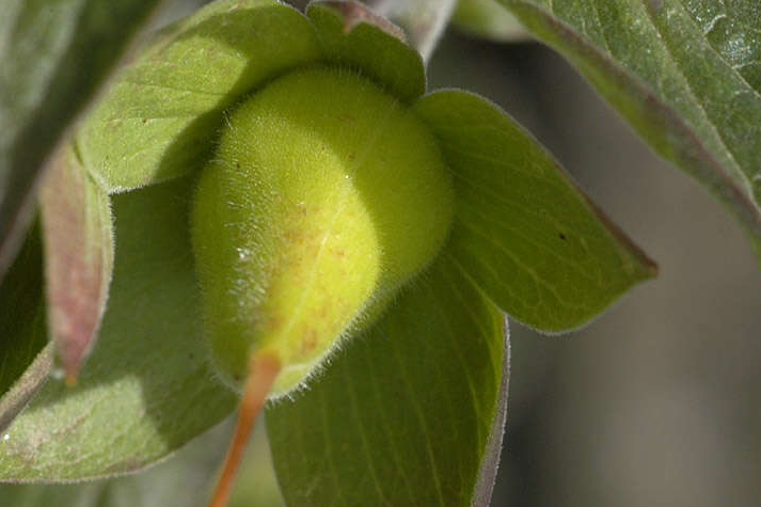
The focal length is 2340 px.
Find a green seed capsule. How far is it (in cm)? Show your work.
Position in the image: (313, 219)
Opposite edges: (233, 384), (377, 85)
Apparent span = √((377 − 233)² + (384 − 85)²) = 332 px
Real span ≈ 1.2 cm
Depth = focal length × real span / apparent span = 2340 × 1.2 / 332 = 8.5 cm
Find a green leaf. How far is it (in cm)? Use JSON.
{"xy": [402, 443], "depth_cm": 8.9}
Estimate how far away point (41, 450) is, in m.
0.09
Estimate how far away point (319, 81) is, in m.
0.09
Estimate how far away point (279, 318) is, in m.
0.08
